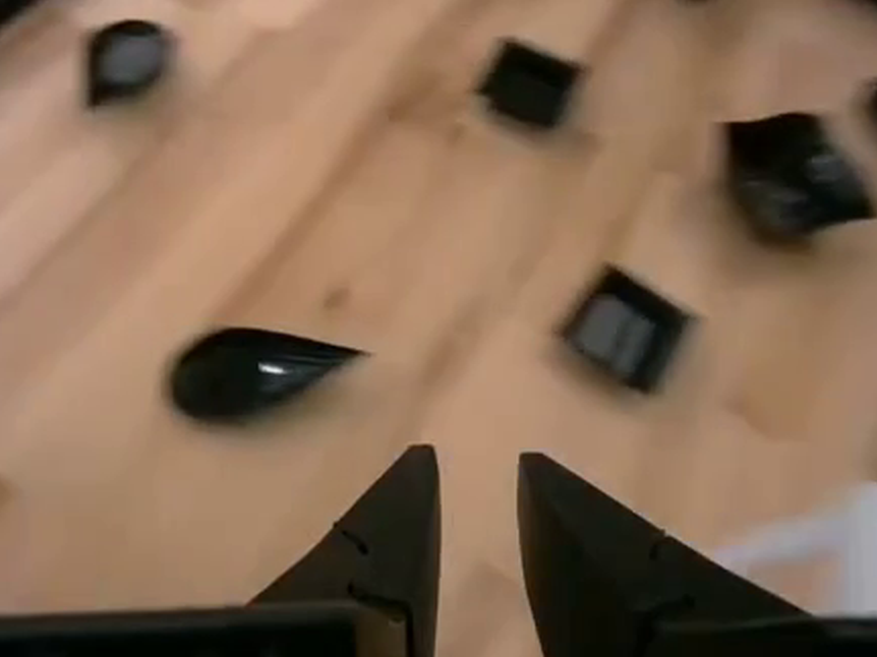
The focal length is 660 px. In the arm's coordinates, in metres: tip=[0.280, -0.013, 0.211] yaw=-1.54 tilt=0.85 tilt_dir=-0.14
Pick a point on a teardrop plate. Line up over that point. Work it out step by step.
Teardrop plate: at (255, 373)
Spot straight below the gripper: (365, 623)
Offset right in the image: about -0.060 m
Offset up in the image: about 0.109 m
Image right, in the arm's axes = (cos(yaw), sin(yaw)) = (cos(-1.54), sin(-1.54)) = (0.031, -1.000)
Image up, in the arm's axes = (-sin(yaw), cos(yaw)) = (1.000, 0.031)
Move = offset right * image right + offset up * image up = -0.060 * (0.031, -1.000) + 0.109 * (1.000, 0.031) = (0.107, 0.063) m
Goal = tip + move = (0.280, -0.013) + (0.107, 0.063) = (0.387, 0.050) m
Distance to move = sqrt(0.107^2 + 0.063^2) = 0.124 m
Already lined up (within 0.02 m)? 0.124 >= 0.02, so no
